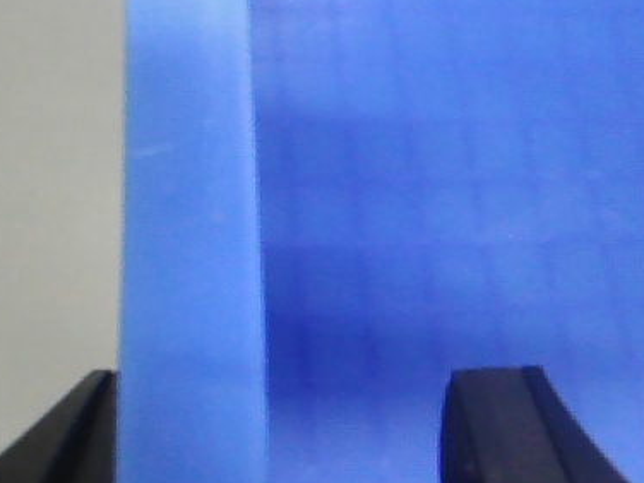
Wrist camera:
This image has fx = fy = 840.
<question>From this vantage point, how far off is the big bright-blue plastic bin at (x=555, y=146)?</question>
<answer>11.2 in.</answer>
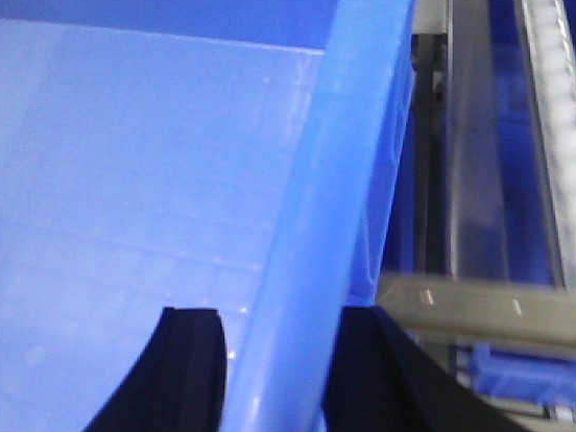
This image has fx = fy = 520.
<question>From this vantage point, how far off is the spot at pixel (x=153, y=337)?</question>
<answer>3.8 in.</answer>
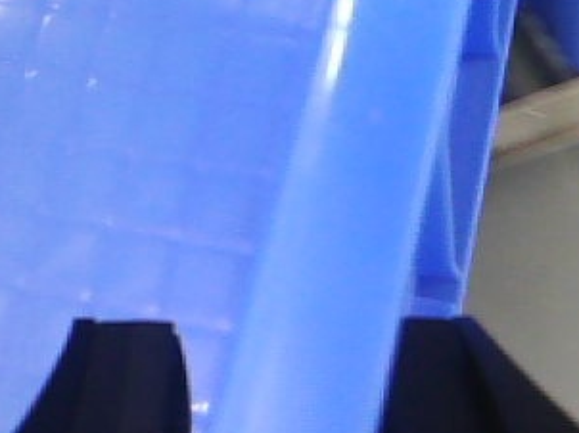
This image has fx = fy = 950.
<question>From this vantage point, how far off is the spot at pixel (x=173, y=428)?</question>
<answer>3.9 in.</answer>
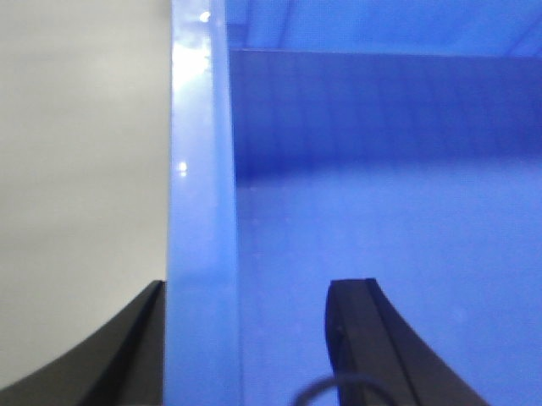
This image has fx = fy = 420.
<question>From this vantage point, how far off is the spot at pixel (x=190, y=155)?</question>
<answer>5.2 in.</answer>
